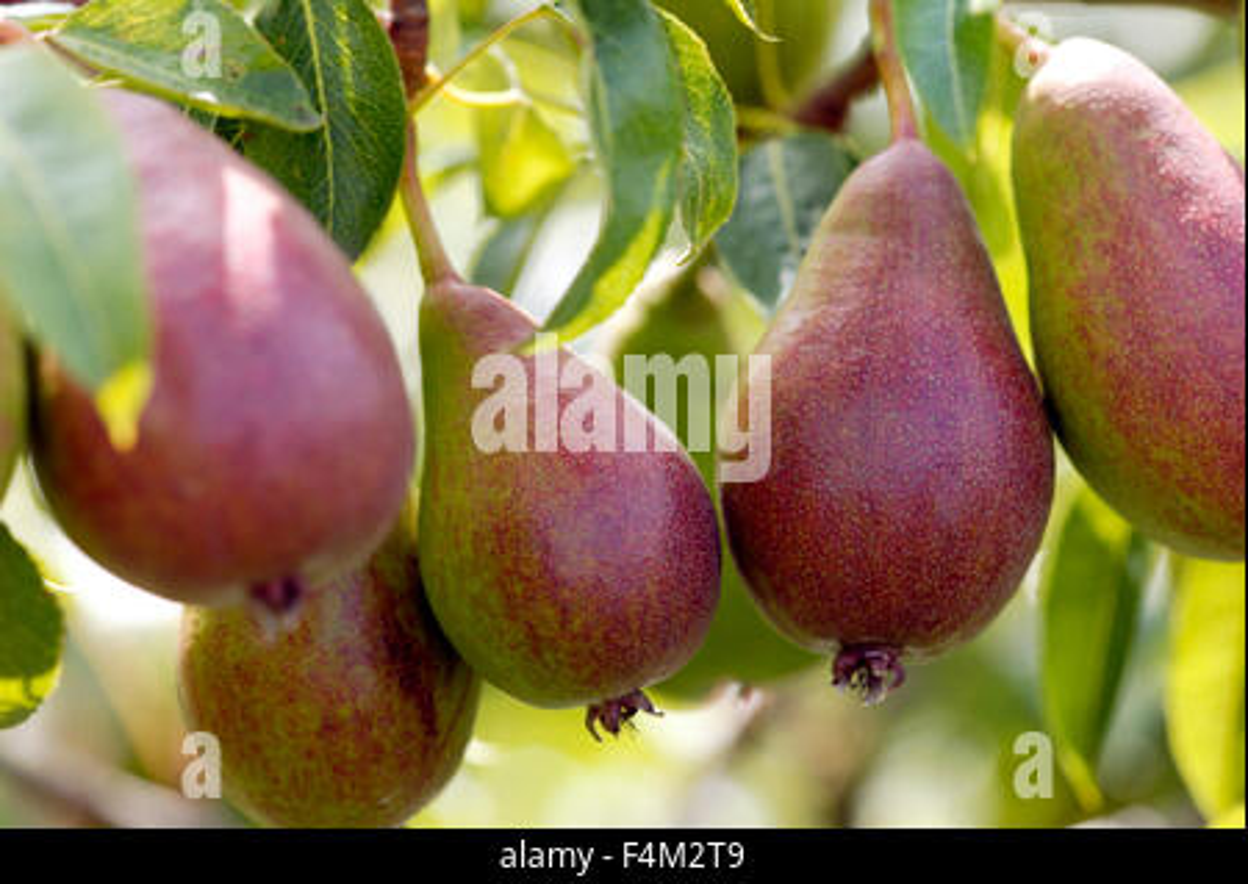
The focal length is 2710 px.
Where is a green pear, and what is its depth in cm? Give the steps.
Pixel: (556, 516)
Opposite edges: (450, 278), (639, 705)
Span in pixels = √((639 - 450)² + (705 - 278)²) = 467 px
True span ≈ 7.8 cm
Depth = focal length · true span / span in pixels = 2710 · 7.8 / 467 = 45.3 cm
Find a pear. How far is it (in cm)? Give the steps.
Pixel: (888, 430)
Opposite edges: (877, 696), (911, 137)
Span in pixels = √((911 - 877)² + (696 - 137)²) = 560 px
True span ≈ 9.6 cm
Depth = focal length · true span / span in pixels = 2710 · 9.6 / 560 = 46.5 cm
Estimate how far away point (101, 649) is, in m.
0.75
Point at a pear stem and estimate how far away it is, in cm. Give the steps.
Pixel: (422, 220)
Opposite edges: (409, 120), (436, 284)
Span in pixels = √((436 - 409)² + (284 - 120)²) = 166 px
True span ≈ 3.0 cm
Depth = focal length · true span / span in pixels = 2710 · 3.0 / 166 = 49.0 cm
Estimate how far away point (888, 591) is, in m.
0.46
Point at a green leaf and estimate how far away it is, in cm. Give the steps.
Pixel: (1088, 633)
Opposite edges: (1080, 802), (1099, 500)
Span in pixels = √((1099 - 1080)² + (802 - 500)²) = 303 px
True span ≈ 6.8 cm
Depth = focal length · true span / span in pixels = 2710 · 6.8 / 303 = 60.8 cm
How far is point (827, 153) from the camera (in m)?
0.59
